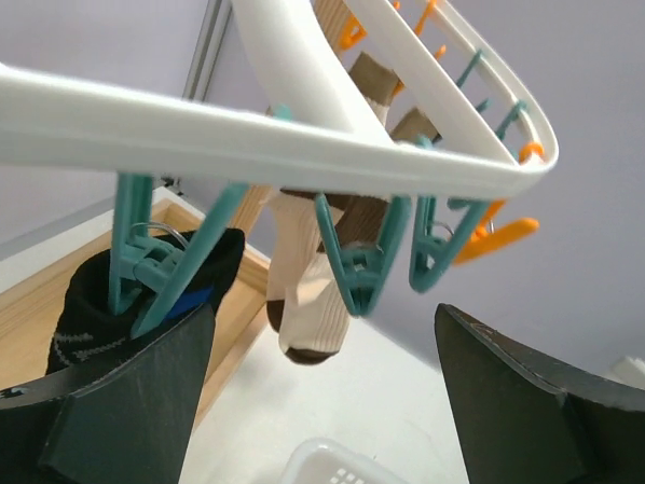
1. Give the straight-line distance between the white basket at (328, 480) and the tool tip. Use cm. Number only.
33.6
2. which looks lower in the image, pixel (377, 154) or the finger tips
The finger tips.
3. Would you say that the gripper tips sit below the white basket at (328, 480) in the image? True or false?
False.
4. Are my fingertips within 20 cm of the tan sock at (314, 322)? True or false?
False.
